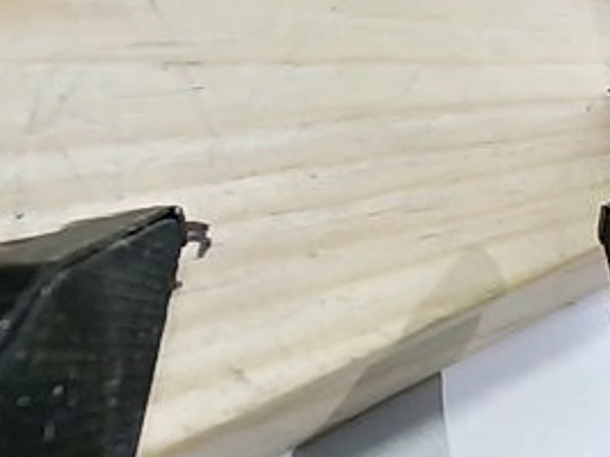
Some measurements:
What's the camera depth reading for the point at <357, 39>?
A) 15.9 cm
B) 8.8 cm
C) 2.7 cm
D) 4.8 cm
A) 15.9 cm
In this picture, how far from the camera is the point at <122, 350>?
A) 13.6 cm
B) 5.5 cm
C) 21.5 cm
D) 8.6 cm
D) 8.6 cm
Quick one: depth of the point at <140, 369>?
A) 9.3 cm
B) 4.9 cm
A) 9.3 cm
